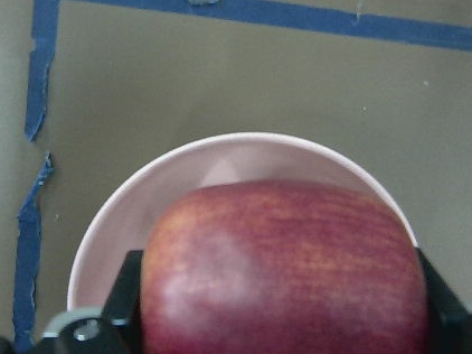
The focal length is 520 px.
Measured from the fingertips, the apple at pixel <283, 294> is 4.9 centimeters away.
